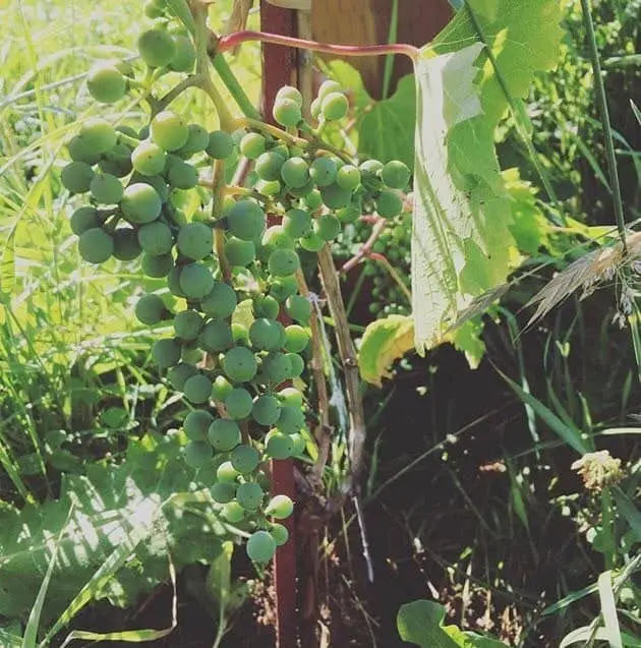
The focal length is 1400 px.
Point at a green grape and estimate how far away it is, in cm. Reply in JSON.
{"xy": [169, 130], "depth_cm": 39.7}
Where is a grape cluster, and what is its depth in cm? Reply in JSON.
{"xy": [224, 264], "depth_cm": 43.3}
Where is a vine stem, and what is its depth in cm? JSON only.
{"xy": [314, 44], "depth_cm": 44.5}
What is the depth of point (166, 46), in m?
0.399
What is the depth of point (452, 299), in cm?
46.3
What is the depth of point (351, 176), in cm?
43.9
